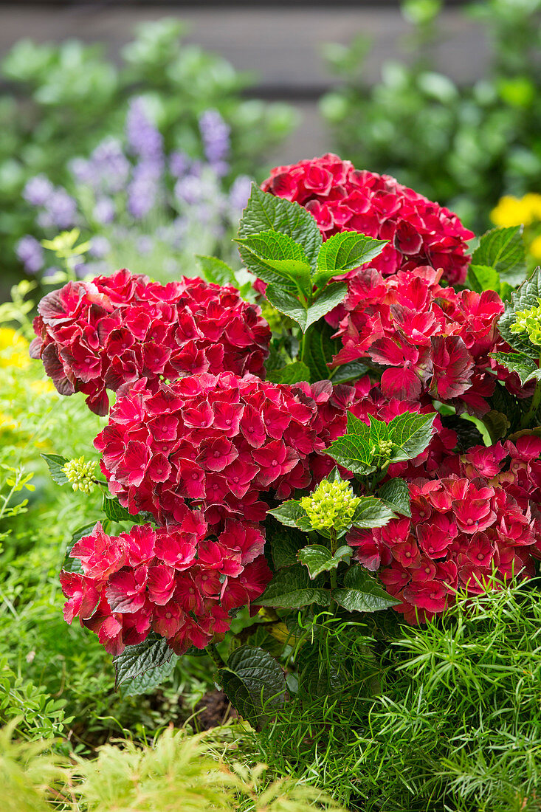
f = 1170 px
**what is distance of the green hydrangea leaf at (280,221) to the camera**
75.5 centimetres

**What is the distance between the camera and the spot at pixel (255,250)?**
72.3 centimetres

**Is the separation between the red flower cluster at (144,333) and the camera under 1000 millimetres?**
Yes

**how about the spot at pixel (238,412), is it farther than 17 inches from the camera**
Yes

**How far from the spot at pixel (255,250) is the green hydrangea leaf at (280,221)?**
4.3 centimetres

